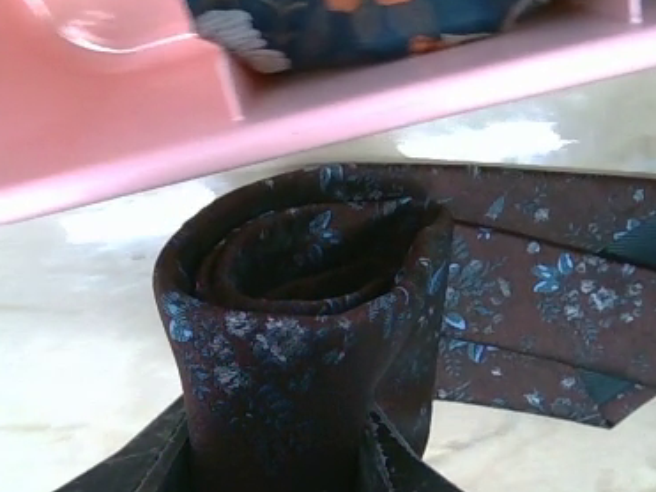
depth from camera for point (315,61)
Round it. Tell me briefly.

Looking through the camera, point (315,61) is about 0.11 meters away.

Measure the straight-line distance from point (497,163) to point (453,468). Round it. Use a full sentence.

Taking depth into account, point (497,163) and point (453,468) are 0.11 meters apart.

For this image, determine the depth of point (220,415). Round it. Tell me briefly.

The depth at point (220,415) is 0.11 meters.

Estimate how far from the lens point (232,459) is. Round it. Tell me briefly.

From the lens, point (232,459) is about 0.11 meters away.

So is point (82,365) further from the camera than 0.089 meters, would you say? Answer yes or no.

Yes.

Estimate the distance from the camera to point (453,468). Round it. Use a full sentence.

The estimated depth of point (453,468) from the camera is 0.23 meters.

